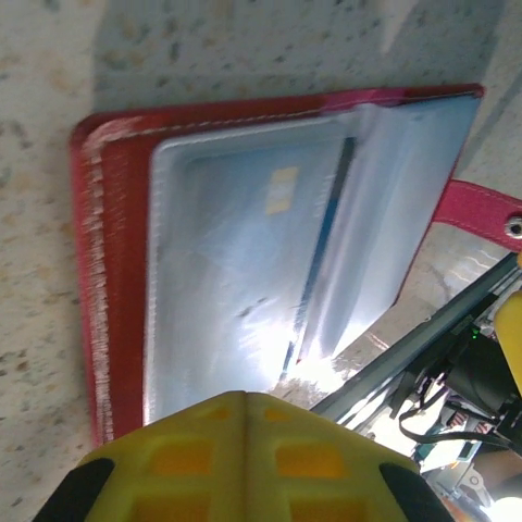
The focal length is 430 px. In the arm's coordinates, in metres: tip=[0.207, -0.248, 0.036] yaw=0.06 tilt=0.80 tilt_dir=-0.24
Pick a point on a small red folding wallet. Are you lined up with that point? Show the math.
Small red folding wallet: at (252, 231)
Where the gripper would land if it went straight down: (190, 364)
Error right in the image ~ 0.020 m
Error up in the image ~ 0.031 m
Image right, in the arm's axes = (cos(yaw), sin(yaw)) = (cos(0.06), sin(0.06)) = (0.998, 0.060)
Image up, in the arm's axes = (-sin(yaw), cos(yaw)) = (-0.060, 0.998)
Move = error right * image right + error up * image up = 0.020 * (0.998, 0.060) + 0.031 * (-0.060, 0.998) = (0.018, 0.032) m
Target = tip + move = (0.207, -0.248) + (0.018, 0.032) = (0.225, -0.216) m
Length of the move = sqrt(0.018**2 + 0.032**2) = 0.037 m
Lined up (within 0.02 m)? 0.037 >= 0.02, so no
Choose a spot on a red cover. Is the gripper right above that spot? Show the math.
Red cover: at (112, 146)
Where the gripper would land if it went straight down: (190, 364)
Error right in the image ~ -0.008 m
Error up in the image ~ 0.059 m
Image right, in the arm's axes = (cos(yaw), sin(yaw)) = (cos(0.06), sin(0.06)) = (0.998, 0.060)
Image up, in the arm's axes = (-sin(yaw), cos(yaw)) = (-0.060, 0.998)
Move = error right * image right + error up * image up = -0.008 * (0.998, 0.060) + 0.059 * (-0.060, 0.998) = (-0.012, 0.058) m
Target = tip + move = (0.207, -0.248) + (-0.012, 0.058) = (0.195, -0.190) m
Length of the move = sqrt((-0.012)**2 + 0.058**2) = 0.059 m
Lined up (within 0.02 m)? 0.059 >= 0.02, so no
